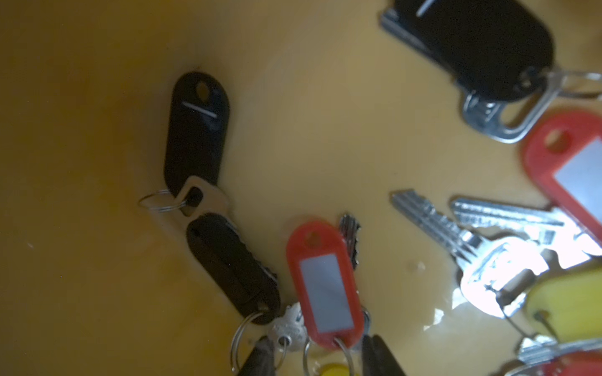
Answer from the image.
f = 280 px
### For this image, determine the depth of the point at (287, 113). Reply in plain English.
9.8 centimetres from the camera.

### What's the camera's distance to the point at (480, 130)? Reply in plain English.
Close to 8.3 centimetres.

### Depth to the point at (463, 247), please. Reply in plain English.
Around 9.1 centimetres.

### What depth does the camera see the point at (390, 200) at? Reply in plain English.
It's roughly 9.4 centimetres from the lens.

